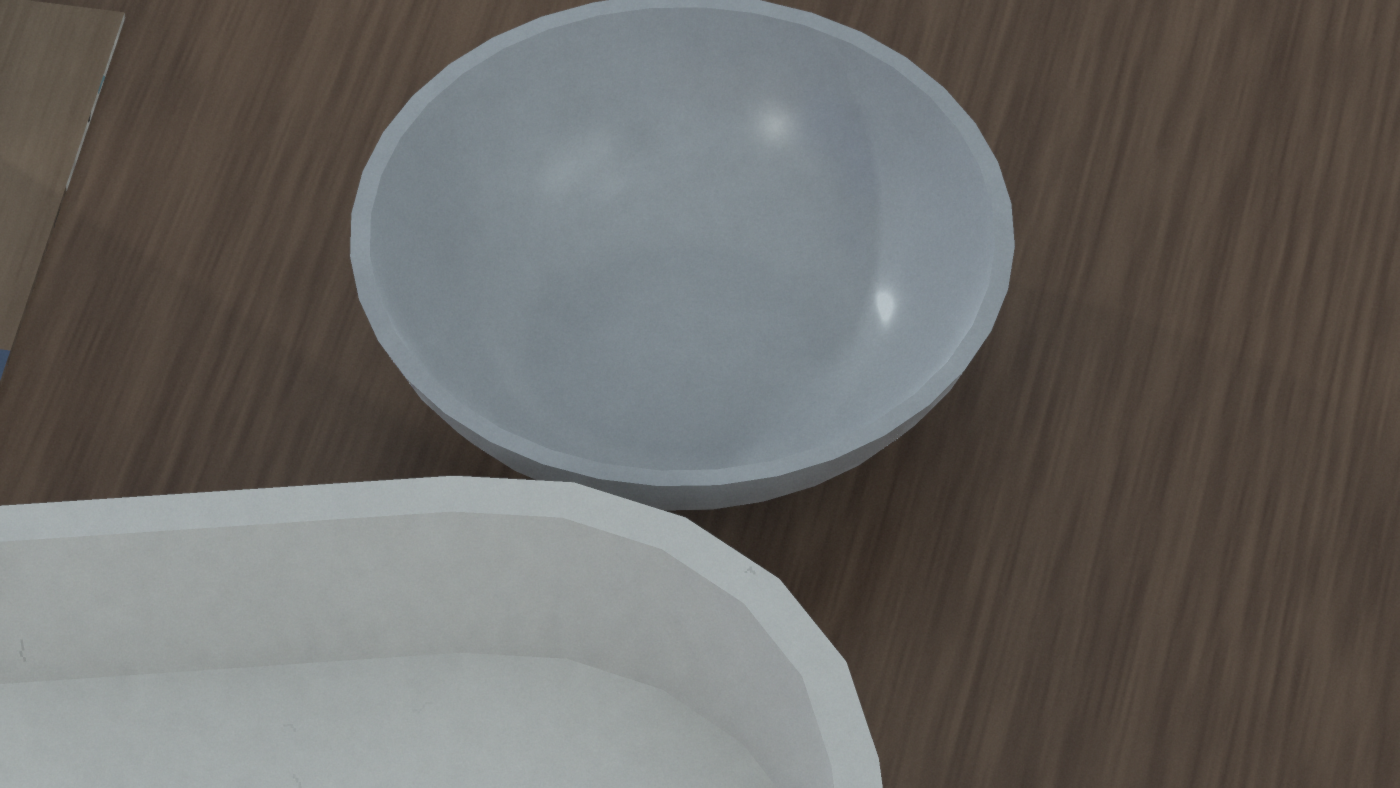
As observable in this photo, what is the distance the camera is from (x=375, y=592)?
0.771 meters

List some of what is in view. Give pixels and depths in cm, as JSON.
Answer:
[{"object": "bowl", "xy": [682, 248], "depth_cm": 83.6}]

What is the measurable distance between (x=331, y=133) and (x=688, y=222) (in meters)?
0.063

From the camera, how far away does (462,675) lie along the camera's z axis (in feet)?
2.561

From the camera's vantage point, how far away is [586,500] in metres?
0.759

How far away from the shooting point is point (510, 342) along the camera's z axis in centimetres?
82.3

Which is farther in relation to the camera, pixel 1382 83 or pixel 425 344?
pixel 1382 83

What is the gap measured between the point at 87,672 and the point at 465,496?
0.216 ft

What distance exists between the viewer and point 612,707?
77.7 centimetres

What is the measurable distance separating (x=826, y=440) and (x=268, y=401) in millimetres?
88

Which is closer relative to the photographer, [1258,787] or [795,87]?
[1258,787]

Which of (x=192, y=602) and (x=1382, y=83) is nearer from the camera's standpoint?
(x=192, y=602)

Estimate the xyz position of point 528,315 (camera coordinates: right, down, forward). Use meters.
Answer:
(-0.027, -0.012, 0.827)

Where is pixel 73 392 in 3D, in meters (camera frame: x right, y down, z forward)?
(-0.098, 0.000, 0.822)

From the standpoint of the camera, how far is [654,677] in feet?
2.550

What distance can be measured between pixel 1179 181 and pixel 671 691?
0.445 ft

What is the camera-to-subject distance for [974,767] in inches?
30.51

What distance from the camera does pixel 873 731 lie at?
30.68 inches
